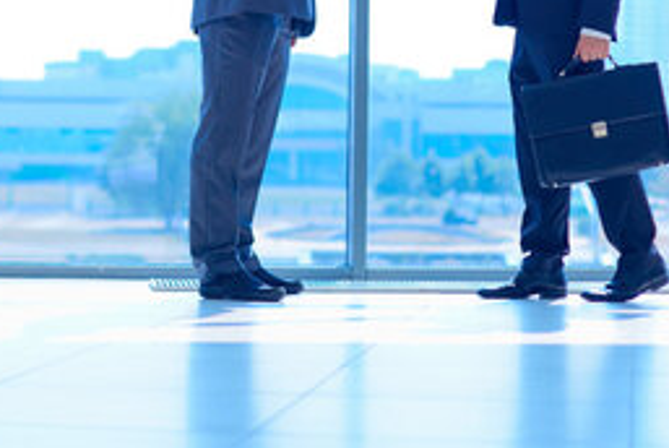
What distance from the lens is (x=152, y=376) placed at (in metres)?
2.41

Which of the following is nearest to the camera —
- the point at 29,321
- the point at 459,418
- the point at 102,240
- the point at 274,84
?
the point at 459,418

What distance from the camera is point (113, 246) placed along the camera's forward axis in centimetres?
470

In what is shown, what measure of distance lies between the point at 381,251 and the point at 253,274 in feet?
2.07

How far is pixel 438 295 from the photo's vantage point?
13.2 feet

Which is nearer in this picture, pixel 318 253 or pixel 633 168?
pixel 633 168

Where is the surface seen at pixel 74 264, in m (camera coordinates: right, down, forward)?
(-0.73, 0.11, 4.46)

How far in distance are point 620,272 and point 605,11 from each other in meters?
0.63

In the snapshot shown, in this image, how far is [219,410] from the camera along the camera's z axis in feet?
6.86

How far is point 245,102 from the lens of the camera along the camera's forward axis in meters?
3.81

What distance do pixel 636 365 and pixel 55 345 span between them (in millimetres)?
1000

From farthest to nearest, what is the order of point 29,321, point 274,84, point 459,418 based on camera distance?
point 274,84
point 29,321
point 459,418

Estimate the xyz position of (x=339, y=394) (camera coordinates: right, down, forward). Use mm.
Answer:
(6, 237, 2248)

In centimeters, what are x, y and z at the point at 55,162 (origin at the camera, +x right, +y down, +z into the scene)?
(-91, -20, 516)

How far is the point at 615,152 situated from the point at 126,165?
1.98 metres

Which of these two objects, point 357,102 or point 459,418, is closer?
point 459,418

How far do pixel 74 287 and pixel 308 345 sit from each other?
1.44 meters

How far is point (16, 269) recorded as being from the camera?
14.6 ft

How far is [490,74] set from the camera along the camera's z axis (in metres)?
4.75

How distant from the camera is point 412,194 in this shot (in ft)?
15.0

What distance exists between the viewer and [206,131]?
3.84 metres

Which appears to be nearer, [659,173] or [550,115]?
[550,115]

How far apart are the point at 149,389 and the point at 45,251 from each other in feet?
7.84
